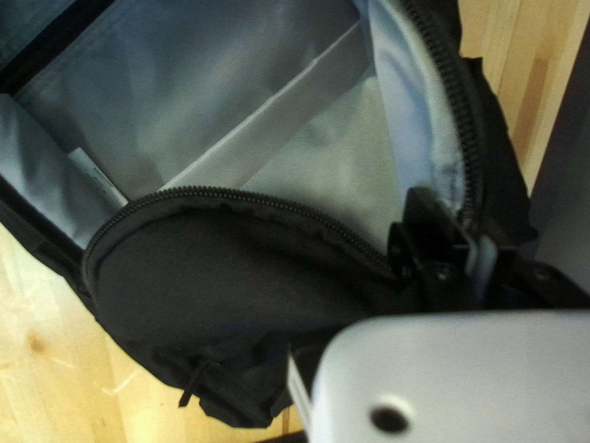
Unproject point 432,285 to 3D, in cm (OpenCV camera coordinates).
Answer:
(3.4, 1.6, 11.2)

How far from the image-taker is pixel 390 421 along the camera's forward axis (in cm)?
6.7

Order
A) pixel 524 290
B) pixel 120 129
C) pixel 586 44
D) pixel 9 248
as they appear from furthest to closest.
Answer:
1. pixel 586 44
2. pixel 9 248
3. pixel 120 129
4. pixel 524 290

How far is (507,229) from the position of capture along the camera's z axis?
0.484 feet

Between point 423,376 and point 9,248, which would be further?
point 9,248

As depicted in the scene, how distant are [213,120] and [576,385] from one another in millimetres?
243

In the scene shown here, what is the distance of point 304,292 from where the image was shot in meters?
0.154

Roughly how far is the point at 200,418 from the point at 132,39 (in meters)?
0.359

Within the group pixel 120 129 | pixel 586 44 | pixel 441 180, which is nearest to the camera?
pixel 441 180

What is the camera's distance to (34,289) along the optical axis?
0.316 metres

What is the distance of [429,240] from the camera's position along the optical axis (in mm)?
138

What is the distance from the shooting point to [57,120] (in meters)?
0.257

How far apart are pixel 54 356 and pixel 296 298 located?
0.290 metres

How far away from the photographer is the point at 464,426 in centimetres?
6.4

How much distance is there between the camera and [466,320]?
3.23 inches

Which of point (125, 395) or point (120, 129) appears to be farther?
point (125, 395)

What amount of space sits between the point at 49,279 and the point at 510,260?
311mm

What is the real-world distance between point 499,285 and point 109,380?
1.179 ft

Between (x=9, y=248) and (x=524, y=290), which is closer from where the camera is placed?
(x=524, y=290)

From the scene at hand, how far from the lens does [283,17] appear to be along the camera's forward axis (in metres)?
0.262

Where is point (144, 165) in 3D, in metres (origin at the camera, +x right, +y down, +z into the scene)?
(-0.097, -0.036, 0.276)

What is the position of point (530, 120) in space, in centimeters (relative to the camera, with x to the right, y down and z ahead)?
(20.7, -8.9, 40.3)
